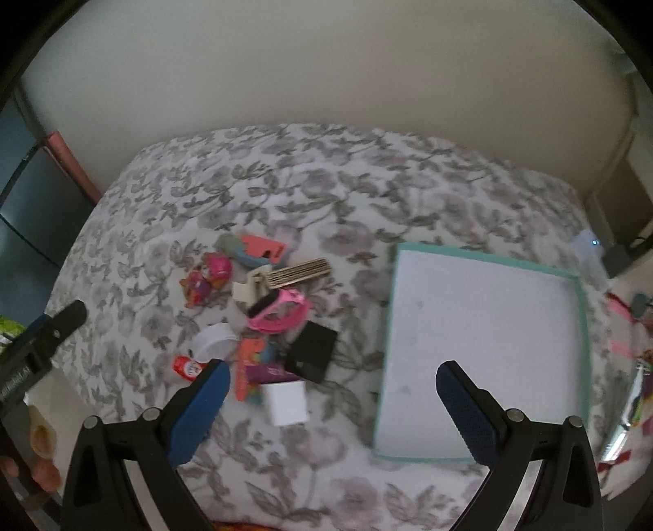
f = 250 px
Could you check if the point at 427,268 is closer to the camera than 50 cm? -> Yes.
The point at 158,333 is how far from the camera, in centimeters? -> 29.4 cm.
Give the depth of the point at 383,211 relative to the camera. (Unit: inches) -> 13.2 in.
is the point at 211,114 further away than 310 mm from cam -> Yes.
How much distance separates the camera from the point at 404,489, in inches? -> 7.6 in.
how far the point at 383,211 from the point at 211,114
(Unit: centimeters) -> 55.6 cm.
